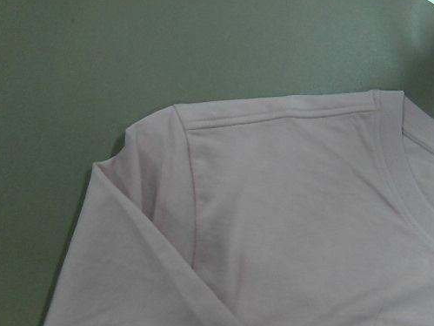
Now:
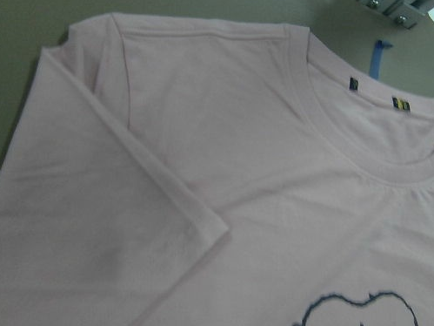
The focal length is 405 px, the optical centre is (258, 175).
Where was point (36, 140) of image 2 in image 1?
[84, 281]
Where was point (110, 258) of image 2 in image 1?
out of view
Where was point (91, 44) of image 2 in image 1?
[148, 147]
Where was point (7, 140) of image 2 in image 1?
[51, 284]
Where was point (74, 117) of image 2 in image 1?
[128, 244]
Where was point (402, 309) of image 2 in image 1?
out of view
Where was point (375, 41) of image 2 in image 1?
out of view
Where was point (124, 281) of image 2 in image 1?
out of view
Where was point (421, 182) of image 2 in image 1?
out of view
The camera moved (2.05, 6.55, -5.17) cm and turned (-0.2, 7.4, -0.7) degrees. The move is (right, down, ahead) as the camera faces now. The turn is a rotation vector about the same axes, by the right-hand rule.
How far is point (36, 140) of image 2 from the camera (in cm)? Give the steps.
In image 1: (84, 281)
Lens distortion: small
Without the rotation = (84, 281) rotated by (0.2, -7.4, 0.7) degrees = (17, 284)
Shift in y = 284 - 140 = 144 px
Pixels from centre = 284 - 175 = 109 px
Depth = (focal length * move down - pixels from centre * move ahead) / shift = (405 * 6.55 - 109 * (-5.17)) / 144 = (2652.75 - (-563.53)) / 144 = 3216.28 / 144 = 22.3 cm
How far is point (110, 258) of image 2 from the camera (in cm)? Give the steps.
In image 1: out of view, so can't triangulate
Depth ≈ 22.4 cm
